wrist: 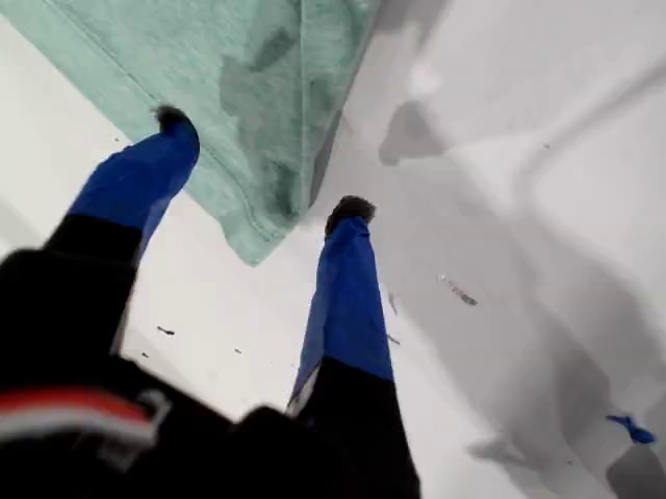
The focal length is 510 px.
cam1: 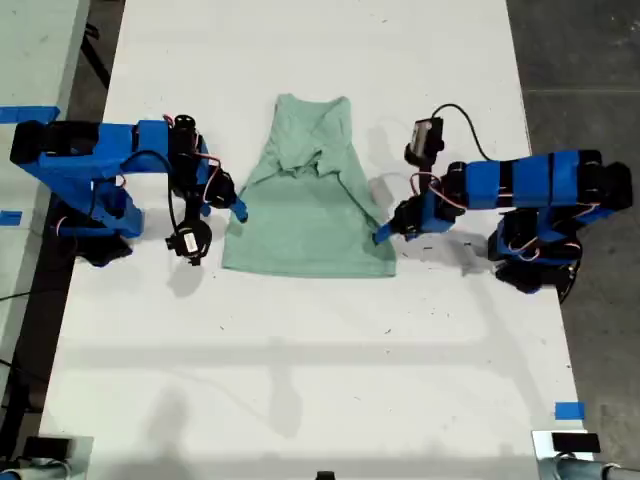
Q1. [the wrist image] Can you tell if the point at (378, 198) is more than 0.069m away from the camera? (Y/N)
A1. Y

